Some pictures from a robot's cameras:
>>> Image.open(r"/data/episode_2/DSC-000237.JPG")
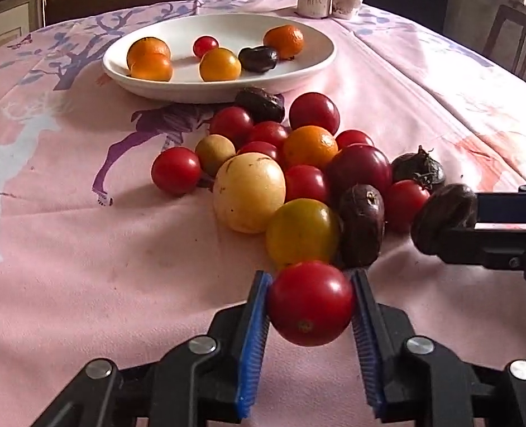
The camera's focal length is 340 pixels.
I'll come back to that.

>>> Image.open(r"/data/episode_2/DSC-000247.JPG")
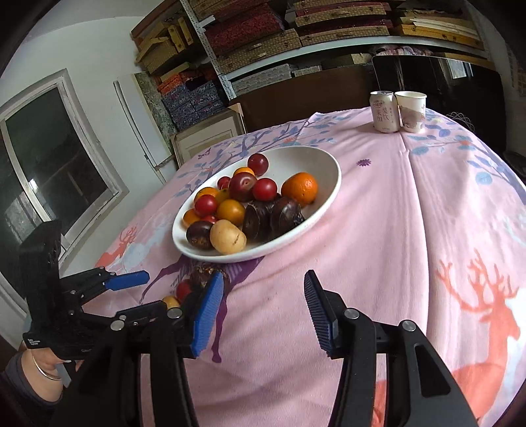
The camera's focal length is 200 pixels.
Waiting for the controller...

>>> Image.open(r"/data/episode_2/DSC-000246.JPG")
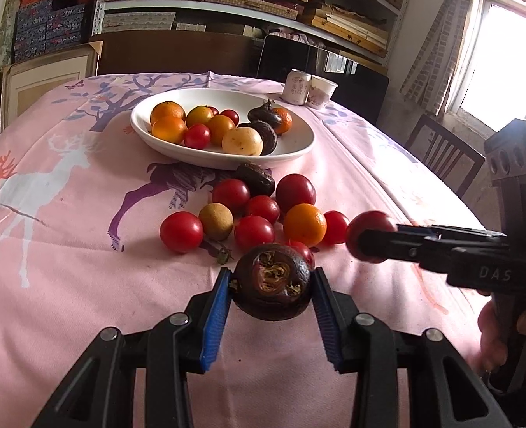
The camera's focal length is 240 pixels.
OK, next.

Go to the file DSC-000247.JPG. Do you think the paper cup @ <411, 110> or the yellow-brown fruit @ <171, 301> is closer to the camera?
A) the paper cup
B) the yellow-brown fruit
B
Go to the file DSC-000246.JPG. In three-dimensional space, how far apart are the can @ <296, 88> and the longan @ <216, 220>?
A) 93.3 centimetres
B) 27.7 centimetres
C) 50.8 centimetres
C
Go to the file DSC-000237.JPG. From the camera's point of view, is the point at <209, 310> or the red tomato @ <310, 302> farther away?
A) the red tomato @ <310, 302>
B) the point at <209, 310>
B
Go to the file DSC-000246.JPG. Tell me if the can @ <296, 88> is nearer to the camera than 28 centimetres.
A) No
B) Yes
A
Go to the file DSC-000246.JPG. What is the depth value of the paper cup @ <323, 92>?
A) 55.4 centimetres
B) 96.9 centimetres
A
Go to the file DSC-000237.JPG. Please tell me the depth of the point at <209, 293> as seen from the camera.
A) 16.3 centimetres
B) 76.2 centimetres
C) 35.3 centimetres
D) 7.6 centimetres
A
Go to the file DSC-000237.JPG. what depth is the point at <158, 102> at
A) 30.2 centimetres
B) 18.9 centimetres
A
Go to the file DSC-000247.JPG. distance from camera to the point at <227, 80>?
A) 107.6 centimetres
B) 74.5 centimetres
A
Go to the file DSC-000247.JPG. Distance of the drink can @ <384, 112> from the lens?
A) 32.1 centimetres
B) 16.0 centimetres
A
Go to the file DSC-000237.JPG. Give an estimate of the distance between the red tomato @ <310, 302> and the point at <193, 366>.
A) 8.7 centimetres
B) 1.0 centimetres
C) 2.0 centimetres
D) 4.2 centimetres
D
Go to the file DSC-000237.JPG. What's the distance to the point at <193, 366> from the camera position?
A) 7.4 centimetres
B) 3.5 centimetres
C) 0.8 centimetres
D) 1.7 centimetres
A
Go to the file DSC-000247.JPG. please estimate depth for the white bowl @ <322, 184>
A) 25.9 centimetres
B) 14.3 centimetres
A
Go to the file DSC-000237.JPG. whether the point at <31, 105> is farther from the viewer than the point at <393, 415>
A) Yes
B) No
A
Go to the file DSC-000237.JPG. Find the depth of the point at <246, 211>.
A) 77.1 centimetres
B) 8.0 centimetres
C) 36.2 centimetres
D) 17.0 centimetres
D
